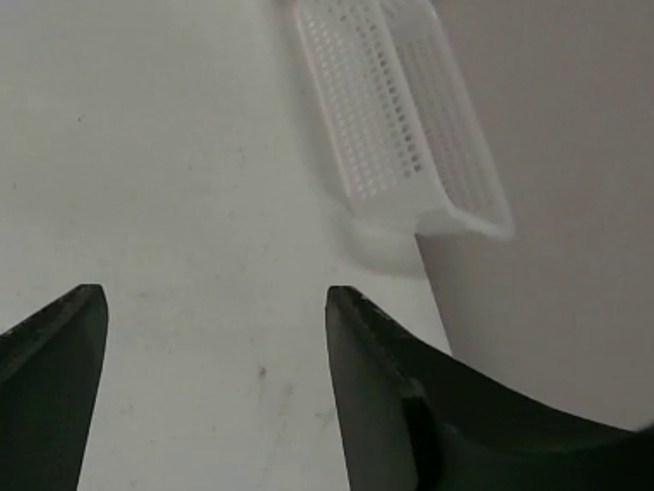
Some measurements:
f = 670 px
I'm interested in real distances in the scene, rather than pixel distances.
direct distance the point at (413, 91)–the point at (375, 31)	0.23 m.
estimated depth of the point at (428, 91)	0.88 m.
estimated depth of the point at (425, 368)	0.10 m.
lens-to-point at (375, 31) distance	0.67 m.
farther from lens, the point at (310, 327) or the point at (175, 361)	The point at (310, 327).
